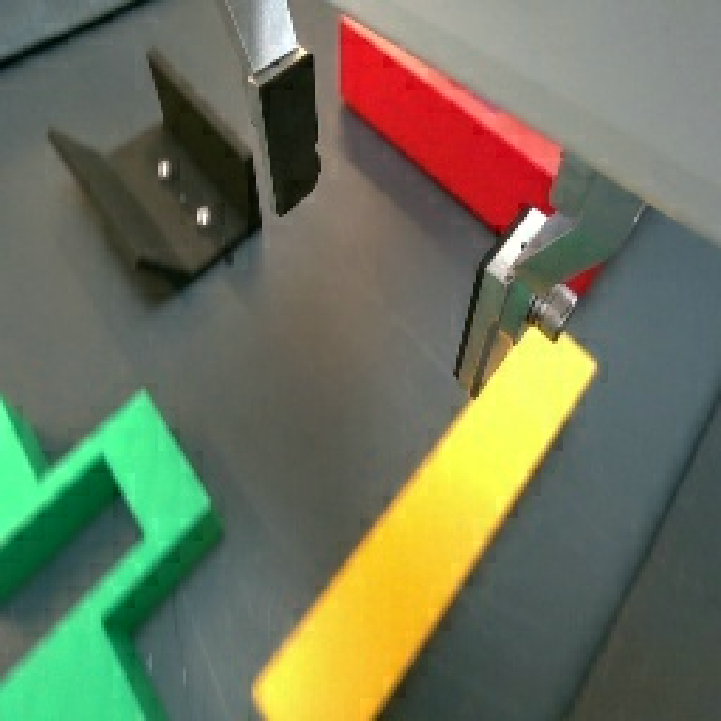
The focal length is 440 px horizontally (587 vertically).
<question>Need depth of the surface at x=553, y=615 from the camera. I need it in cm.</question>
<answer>about 21.2 centimeters</answer>
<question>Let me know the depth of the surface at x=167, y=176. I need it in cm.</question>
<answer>about 31.5 centimeters</answer>
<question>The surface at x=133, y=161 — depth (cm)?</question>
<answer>about 32.8 centimeters</answer>
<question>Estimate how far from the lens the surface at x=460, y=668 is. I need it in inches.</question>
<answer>about 7.9 inches</answer>
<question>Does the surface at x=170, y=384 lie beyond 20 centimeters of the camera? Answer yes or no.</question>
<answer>yes</answer>
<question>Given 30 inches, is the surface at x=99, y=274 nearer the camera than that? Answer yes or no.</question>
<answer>yes</answer>
